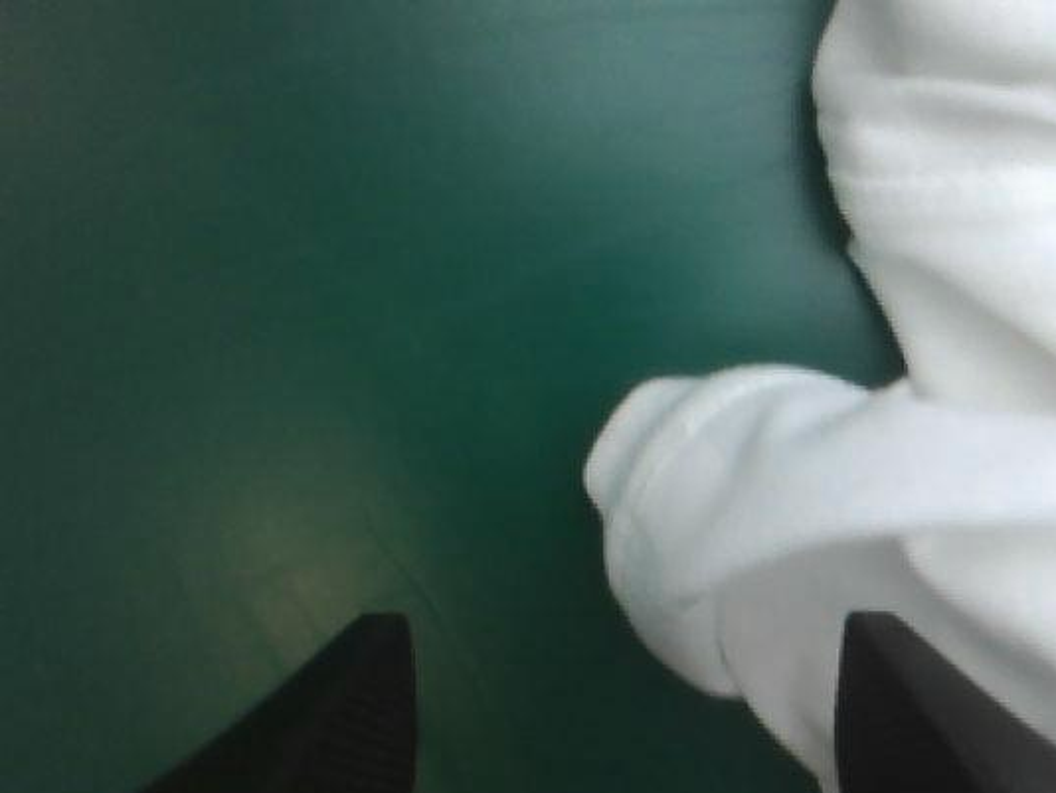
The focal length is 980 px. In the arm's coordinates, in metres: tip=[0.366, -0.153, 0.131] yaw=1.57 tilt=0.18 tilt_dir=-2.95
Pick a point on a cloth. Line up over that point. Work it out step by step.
Cloth: at (1047, 169)
Spot straight below the gripper: (638, 601)
Error right in the image ≈ 0.054 m
Error up in the image ≈ 0.061 m
Image right, in the arm's axes = (cos(yaw), sin(yaw)) = (cos(1.57), sin(1.57)) = (0.001, 1.000)
Image up, in the arm's axes = (-sin(yaw), cos(yaw)) = (-1.000, 0.001)
Move = error right × image right + error up × image up = 0.054 × (0.001, 1.000) + 0.061 × (-1.000, 0.001) = (-0.061, 0.054) m
Goal = tip + move = (0.366, -0.153) + (-0.061, 0.054) = (0.305, -0.099) m
Length of the move = √((-0.061)² + 0.054²) = 0.081 m
Already lined up (within 0.02 m)? 0.081 ≥ 0.02, so no
